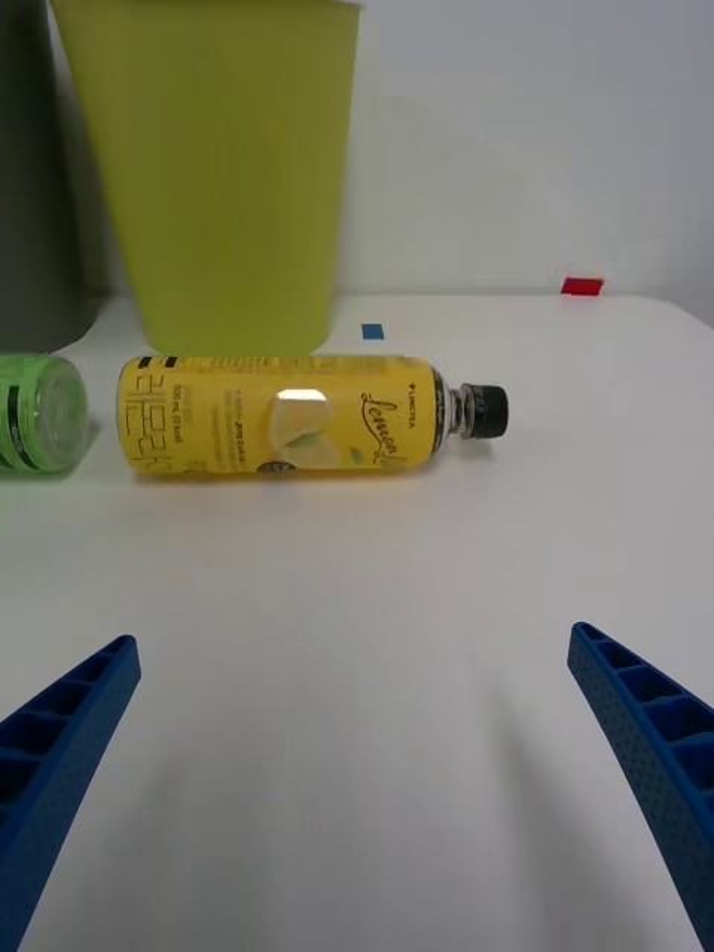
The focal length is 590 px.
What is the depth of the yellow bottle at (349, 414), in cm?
30.8
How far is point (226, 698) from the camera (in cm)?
21.4
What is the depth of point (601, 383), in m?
0.448
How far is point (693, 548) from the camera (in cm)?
29.1
